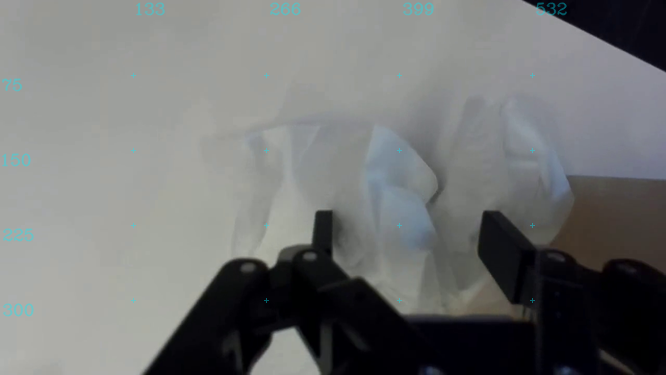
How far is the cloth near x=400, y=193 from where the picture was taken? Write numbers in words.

One hundred eighty-two millimetres.

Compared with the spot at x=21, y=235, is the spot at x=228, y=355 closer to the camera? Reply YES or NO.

YES.

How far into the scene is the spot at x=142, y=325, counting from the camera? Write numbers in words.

Two hundred two millimetres.

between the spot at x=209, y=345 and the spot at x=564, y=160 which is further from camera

The spot at x=564, y=160.

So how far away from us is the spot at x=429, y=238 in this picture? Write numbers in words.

One hundred eighty-one millimetres.

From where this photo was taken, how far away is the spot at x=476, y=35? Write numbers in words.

One hundred ninety-nine millimetres.

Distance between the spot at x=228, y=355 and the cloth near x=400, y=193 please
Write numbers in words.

One hundred seventeen millimetres.

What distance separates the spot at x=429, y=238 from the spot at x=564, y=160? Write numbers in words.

Eighty-nine millimetres.

